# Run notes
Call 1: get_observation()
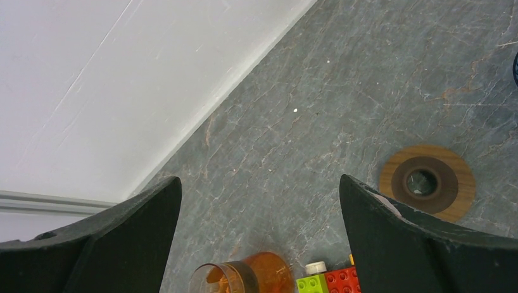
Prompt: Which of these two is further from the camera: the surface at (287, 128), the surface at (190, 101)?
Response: the surface at (190, 101)

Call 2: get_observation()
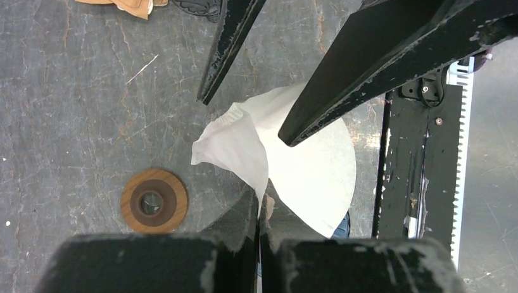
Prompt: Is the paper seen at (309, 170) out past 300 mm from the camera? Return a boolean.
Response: false

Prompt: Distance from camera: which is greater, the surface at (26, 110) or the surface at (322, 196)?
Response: the surface at (26, 110)

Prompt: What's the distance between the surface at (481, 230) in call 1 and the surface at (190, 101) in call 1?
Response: 523 mm

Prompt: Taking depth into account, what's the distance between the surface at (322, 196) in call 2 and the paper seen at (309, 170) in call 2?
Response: 19 mm

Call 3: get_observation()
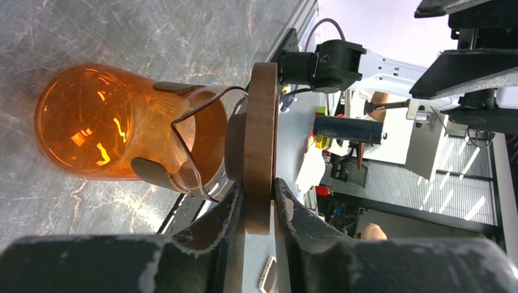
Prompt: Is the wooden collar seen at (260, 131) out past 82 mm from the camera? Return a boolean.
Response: true

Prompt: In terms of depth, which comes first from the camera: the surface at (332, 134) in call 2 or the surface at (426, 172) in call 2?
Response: the surface at (332, 134) in call 2

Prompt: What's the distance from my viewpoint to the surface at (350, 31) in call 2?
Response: 100 mm

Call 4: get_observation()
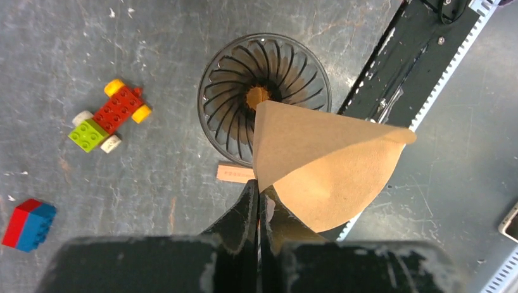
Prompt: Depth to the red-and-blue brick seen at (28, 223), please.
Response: 394 mm

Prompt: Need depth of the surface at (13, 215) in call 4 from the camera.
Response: 389 mm

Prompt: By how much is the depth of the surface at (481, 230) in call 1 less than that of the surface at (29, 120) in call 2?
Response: 140 mm

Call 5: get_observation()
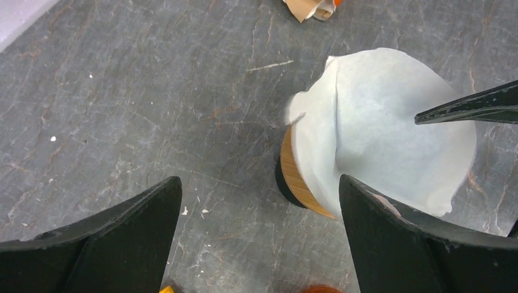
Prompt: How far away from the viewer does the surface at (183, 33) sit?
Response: 402 mm

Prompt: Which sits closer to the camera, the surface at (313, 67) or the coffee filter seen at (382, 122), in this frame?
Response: the coffee filter seen at (382, 122)

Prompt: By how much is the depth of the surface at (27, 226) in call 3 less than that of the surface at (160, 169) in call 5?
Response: 171 mm

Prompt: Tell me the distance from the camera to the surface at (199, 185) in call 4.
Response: 440 mm

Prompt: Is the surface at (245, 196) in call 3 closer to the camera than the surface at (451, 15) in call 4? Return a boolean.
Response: true

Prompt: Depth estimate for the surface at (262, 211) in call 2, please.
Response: 96 mm

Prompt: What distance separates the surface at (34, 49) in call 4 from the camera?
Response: 371 mm

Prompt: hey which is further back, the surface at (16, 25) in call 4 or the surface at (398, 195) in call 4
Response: the surface at (398, 195) in call 4

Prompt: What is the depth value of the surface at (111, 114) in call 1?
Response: 530 mm

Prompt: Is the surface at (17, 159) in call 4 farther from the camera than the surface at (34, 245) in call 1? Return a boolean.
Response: true

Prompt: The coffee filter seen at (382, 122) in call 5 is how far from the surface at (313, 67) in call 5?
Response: 246 mm

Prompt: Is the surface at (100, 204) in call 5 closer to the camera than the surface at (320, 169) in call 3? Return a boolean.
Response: true

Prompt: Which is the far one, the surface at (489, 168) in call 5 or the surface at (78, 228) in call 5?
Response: the surface at (489, 168) in call 5

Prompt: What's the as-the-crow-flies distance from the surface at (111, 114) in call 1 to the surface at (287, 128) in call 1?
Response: 341 mm

